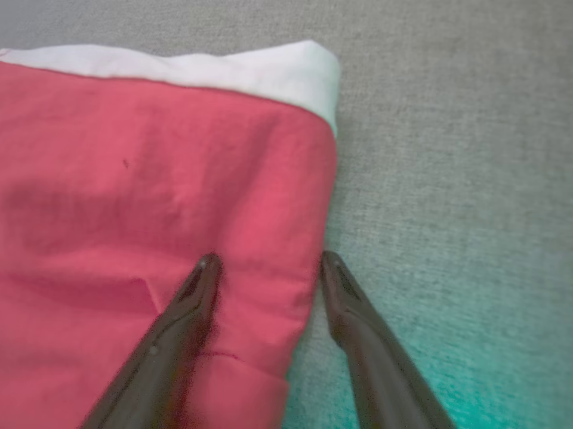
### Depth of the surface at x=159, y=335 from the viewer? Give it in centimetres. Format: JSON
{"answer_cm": 7.0}

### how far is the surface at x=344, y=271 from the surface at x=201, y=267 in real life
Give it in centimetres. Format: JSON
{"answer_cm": 4.7}

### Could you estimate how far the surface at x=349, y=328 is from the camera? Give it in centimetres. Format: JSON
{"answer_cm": 7.8}

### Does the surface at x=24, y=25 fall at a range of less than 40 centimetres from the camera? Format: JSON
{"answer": true}

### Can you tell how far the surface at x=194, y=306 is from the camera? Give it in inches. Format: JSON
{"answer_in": 3.2}

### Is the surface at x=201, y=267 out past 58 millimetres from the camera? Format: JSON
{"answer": true}

